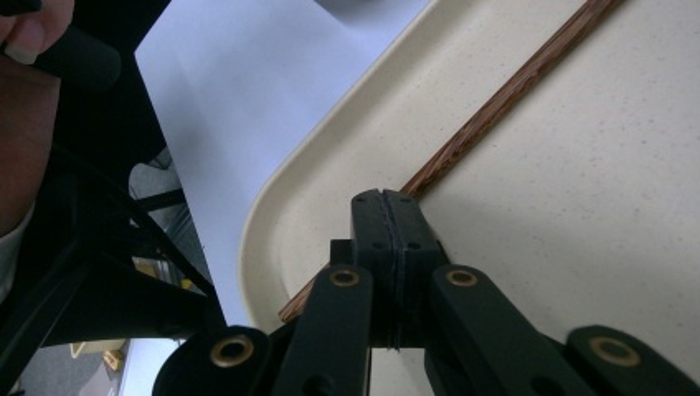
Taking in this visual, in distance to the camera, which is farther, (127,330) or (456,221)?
(127,330)

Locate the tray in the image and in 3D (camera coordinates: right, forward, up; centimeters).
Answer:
[281, 198], at (-2.6, 13.8, 0.0)

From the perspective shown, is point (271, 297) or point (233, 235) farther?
point (233, 235)

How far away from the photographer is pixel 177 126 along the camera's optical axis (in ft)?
0.711

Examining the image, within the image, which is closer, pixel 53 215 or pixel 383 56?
pixel 383 56

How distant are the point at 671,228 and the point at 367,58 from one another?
10.9cm

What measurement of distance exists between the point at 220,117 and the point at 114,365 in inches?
61.32

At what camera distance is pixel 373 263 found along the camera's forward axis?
7.2 cm

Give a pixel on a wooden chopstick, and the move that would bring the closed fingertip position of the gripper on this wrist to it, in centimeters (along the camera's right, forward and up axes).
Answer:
[510, 88], offset (3.7, -1.1, 3.8)

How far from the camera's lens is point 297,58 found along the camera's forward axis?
168mm

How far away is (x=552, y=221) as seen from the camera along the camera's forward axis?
89 mm

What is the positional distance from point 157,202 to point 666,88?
1.290 metres

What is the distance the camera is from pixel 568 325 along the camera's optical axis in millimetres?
82

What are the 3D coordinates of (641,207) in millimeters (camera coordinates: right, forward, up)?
(65, 80, -2)

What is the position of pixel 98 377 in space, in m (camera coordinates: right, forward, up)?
(-0.978, 1.386, -0.699)

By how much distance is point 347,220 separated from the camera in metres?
0.124

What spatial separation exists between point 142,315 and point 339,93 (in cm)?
29.6

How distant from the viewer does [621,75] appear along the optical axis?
0.291 feet

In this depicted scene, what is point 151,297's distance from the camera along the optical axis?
324 mm
